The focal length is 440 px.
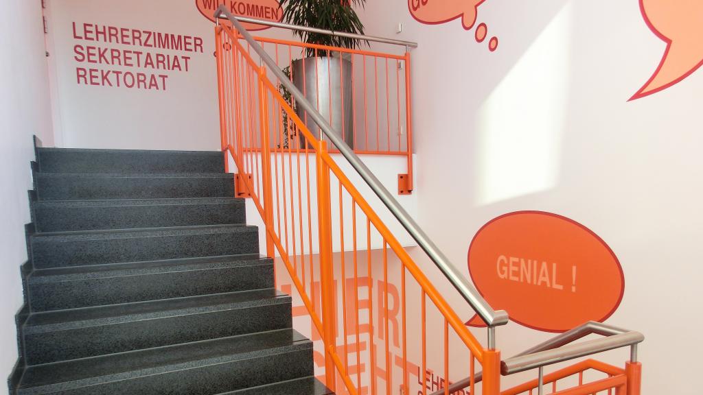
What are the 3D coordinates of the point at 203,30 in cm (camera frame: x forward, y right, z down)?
(493, -164, -185)

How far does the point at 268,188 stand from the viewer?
2.44m

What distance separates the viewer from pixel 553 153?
9.10 ft

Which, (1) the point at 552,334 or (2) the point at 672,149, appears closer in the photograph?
(2) the point at 672,149

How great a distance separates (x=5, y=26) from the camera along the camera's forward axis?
2004 millimetres

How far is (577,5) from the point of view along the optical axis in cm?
258

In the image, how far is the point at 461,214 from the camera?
352 centimetres

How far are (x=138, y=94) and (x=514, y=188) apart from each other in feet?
12.5

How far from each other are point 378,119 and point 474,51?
4.82ft

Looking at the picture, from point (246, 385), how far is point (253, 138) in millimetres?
1392

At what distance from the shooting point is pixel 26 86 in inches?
97.2

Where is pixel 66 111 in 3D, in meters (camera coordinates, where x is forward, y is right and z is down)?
(4.29, -2.75, -0.83)

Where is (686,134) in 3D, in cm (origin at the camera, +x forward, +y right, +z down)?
(213, 160, -30)

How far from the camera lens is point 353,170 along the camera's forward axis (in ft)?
11.7

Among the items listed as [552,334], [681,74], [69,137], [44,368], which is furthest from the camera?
[69,137]

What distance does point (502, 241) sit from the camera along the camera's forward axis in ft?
10.4

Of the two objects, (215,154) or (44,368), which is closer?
(44,368)

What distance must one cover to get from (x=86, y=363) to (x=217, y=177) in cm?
128

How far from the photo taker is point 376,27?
15.0ft

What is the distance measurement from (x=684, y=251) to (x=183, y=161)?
2.85m

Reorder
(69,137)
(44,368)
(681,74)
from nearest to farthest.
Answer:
(44,368), (681,74), (69,137)

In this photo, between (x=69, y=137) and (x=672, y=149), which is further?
(x=69, y=137)

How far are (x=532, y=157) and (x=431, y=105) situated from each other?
1.12m
